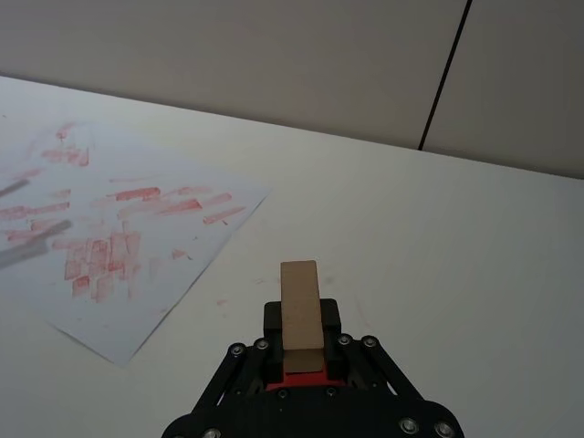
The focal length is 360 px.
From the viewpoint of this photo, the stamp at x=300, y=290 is 16.5 centimetres away.
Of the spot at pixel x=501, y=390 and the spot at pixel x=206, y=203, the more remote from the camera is the spot at pixel x=206, y=203.
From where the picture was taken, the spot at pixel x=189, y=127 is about 44.5 centimetres away.
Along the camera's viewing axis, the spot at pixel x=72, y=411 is 21.8 centimetres out.
